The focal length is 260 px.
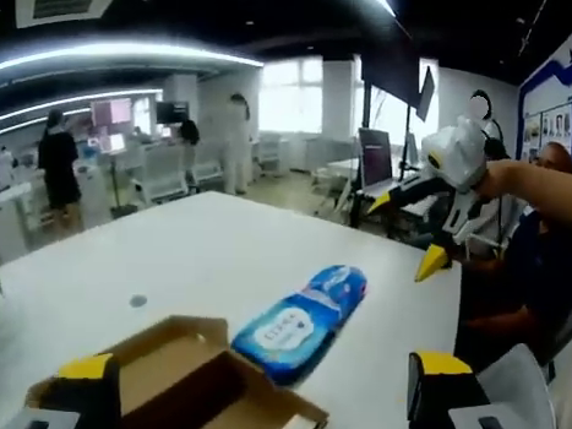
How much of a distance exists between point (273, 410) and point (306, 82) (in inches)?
220.14

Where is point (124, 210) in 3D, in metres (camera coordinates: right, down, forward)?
(-2.118, -0.106, 2.939)

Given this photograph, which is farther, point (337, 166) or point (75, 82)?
point (75, 82)

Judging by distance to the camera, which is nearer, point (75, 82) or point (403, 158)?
point (403, 158)

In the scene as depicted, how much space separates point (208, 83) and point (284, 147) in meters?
3.02

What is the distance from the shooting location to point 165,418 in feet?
0.68

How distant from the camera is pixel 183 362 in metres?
0.29

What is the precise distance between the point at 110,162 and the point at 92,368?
3.62 m

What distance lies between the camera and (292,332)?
1.248ft

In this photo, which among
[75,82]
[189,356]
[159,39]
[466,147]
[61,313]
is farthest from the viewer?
[75,82]

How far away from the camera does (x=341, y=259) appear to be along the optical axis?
2.283ft

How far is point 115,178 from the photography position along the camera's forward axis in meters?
2.90

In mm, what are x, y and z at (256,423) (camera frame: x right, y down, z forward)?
(-33, 271, 255)

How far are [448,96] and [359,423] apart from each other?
5.09m

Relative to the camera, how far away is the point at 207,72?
5713mm

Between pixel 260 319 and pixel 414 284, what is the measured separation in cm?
41.5

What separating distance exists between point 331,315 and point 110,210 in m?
3.29

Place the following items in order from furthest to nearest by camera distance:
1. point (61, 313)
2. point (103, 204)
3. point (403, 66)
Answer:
point (103, 204) → point (403, 66) → point (61, 313)

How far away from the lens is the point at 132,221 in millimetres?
895

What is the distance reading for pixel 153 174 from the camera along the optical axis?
2317 millimetres

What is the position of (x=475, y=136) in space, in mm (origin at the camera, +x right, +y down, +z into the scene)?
(221, -96, 231)

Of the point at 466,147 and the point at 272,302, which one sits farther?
the point at 272,302

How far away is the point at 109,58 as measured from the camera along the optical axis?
3.31 metres
